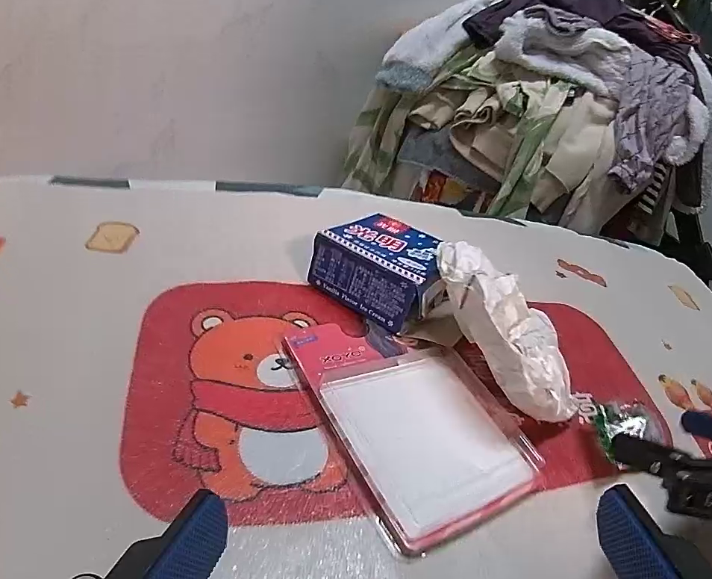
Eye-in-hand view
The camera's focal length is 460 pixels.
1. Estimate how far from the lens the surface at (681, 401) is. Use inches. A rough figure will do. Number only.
13
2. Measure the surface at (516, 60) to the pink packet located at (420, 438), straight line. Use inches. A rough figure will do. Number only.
30
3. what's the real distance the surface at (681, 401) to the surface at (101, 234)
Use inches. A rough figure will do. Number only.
20
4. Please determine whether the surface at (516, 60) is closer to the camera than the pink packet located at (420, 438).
no
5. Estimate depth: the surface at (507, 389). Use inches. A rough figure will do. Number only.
10
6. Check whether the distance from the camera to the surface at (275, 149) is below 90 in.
yes
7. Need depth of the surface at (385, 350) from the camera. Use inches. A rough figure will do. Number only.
11
